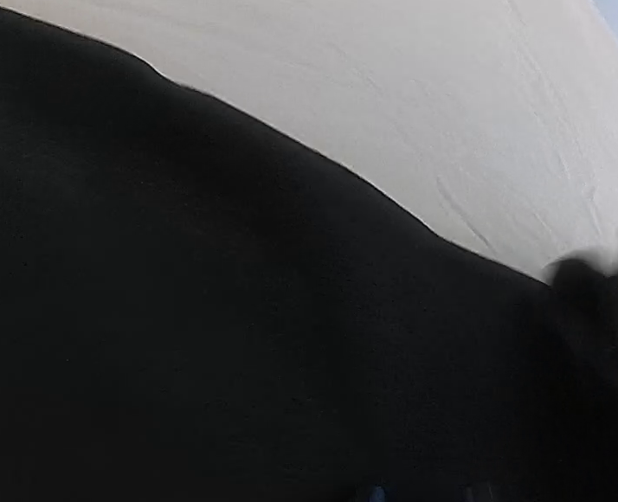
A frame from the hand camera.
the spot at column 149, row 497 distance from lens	0.104 m.
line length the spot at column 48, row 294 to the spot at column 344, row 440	0.081 m.
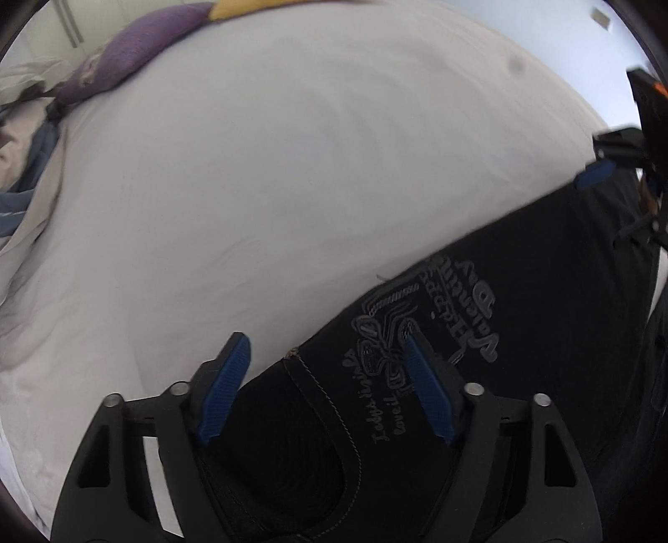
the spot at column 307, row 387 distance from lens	0.162 m.
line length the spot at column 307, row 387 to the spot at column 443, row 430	0.112 m.
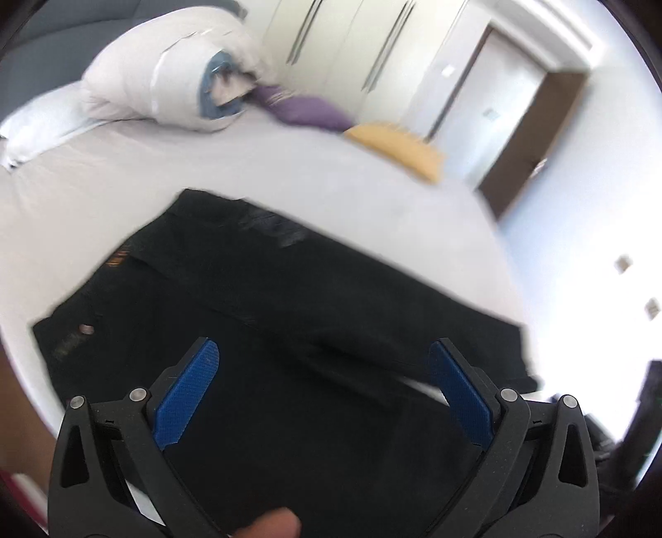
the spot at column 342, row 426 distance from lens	0.249 m.
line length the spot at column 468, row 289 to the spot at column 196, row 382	0.581 m.
